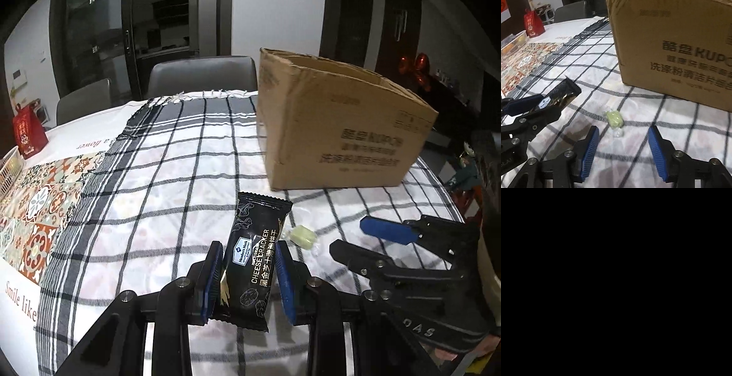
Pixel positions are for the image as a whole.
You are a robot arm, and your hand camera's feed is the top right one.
Input: depth of the red gift bag located at (532, 23)
Output: The distance between the camera and the red gift bag located at (532, 23) comes out to 618 mm.
Input: Is the packet located at (562, 94) located more distant from the camera compared to the small green wrapped candy located at (614, 118)? Write 1 for yes and 0 for no.
Output: 0
Input: how far is the packet located at (562, 94) from the red gift bag located at (532, 23) in real life
Output: Taking depth into account, the red gift bag located at (532, 23) and the packet located at (562, 94) are 809 mm apart.
Input: Find the depth of point (671, 100).
Output: The range from the camera to point (671, 100) is 186 mm.
Input: please estimate depth for point (641, 68)
Output: From the lens, point (641, 68) is about 178 mm away.
Input: Guess how far point (665, 147) is from the lens.
Output: Looking through the camera, point (665, 147) is about 84 mm away.
Input: Give me the depth of point (526, 44).
Output: In this image, the depth of point (526, 44) is roughly 623 mm.
